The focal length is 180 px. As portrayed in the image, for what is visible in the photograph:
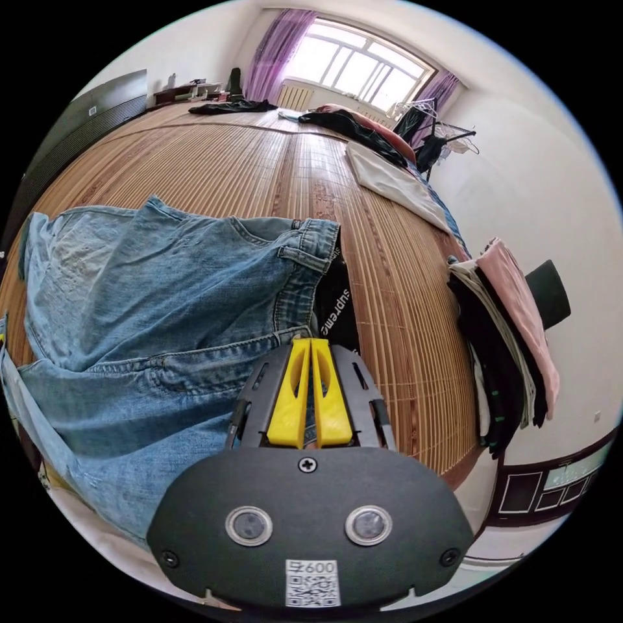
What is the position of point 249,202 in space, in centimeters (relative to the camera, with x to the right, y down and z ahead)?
(-13.1, -24.5, 32.1)

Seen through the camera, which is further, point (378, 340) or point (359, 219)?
point (359, 219)

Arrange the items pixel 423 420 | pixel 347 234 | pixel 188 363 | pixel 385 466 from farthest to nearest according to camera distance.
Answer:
pixel 347 234 → pixel 423 420 → pixel 188 363 → pixel 385 466

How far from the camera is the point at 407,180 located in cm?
64.5

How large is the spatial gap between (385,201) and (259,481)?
2.227 ft

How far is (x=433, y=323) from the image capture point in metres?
0.337

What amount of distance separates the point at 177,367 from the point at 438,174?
424.1 centimetres

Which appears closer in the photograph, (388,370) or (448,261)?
(388,370)

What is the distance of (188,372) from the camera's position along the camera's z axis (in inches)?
6.38

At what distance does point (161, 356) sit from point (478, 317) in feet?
2.000

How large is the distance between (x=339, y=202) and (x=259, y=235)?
0.813ft

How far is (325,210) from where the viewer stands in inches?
14.07

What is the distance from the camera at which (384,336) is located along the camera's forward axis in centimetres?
27.2

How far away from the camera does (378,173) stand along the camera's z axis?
1.758ft

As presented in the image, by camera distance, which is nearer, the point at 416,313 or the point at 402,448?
the point at 402,448

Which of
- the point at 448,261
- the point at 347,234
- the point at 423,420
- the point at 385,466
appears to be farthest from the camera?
the point at 448,261

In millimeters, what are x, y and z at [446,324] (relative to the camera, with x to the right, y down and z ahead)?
(305, 7, 357)

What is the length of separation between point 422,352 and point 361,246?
0.761 feet

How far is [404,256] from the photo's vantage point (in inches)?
15.47

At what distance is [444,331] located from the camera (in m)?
0.345

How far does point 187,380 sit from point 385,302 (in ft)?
1.011

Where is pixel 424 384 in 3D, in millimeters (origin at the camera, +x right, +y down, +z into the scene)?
(186, 106, 264)

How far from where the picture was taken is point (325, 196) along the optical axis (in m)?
0.387
